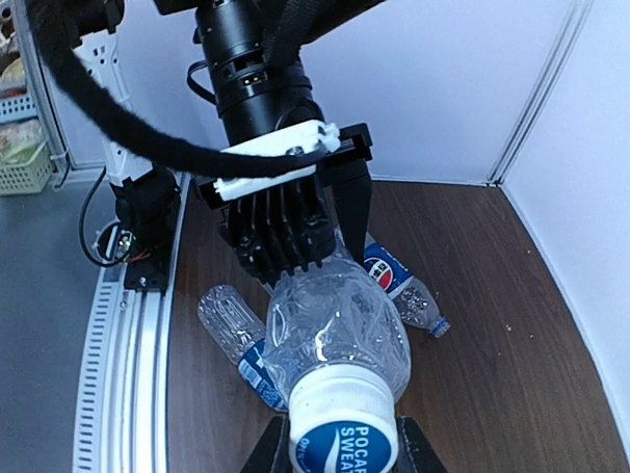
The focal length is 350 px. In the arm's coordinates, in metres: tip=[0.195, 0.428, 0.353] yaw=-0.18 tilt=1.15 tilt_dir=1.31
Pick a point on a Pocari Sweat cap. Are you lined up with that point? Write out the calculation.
Pocari Sweat cap: pixel (343, 442)
Where the gripper would land if it went straight down: (343, 436)
Gap right in the picture ≈ -0.002 m
Gap up in the picture ≈ -0.005 m
Picture right, in the arm's axes = (cos(yaw), sin(yaw)) = (cos(-0.18), sin(-0.18)) = (0.984, -0.179)
Picture up, in the arm's axes = (-sin(yaw), cos(yaw)) = (0.179, 0.984)
Move = gap right × picture right + gap up × picture up = -0.002 × (0.984, -0.179) + (-0.005) × (0.179, 0.984) = (-0.003, -0.005) m
New position = tip + move = (0.195, 0.428) + (-0.003, -0.005) = (0.192, 0.423) m
Length of the move = √((-0.003)² + (-0.005)²) = 0.006 m
Lined up (within 0.02 m)? 0.006 < 0.02, so yes
